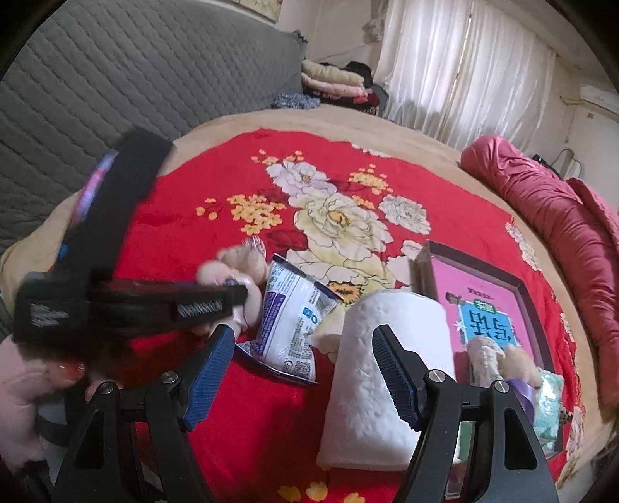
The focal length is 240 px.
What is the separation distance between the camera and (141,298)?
3.01 inches

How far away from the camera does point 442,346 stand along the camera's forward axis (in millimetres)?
138

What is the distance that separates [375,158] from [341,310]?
0.505 metres

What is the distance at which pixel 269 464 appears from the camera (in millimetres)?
126

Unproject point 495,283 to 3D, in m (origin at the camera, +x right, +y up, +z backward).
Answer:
(0.314, -0.030, -0.301)

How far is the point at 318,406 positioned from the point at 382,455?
0.086 m

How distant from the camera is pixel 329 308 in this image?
212 mm

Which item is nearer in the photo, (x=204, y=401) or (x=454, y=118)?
(x=204, y=401)

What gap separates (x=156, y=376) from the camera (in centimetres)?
15.2

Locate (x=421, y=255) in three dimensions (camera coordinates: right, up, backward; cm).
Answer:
(15.7, 1.3, -29.8)

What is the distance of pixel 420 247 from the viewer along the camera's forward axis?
34.0 centimetres

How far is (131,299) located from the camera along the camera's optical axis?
0.073m

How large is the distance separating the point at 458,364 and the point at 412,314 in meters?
0.120

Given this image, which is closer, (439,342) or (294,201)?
(439,342)

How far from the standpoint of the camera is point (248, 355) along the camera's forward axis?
173 mm

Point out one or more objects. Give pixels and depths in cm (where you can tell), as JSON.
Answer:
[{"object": "white soft roll", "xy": [362, 374], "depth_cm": 12.8}, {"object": "grey headboard", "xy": [116, 77]}, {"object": "dark tray", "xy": [522, 294]}, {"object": "bear", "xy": [232, 263], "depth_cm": 21.7}, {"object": "green packet", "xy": [549, 399]}, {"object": "pink quilt", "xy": [561, 221]}]

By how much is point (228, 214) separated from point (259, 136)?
0.382 meters

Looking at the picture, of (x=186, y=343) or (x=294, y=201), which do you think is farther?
(x=294, y=201)
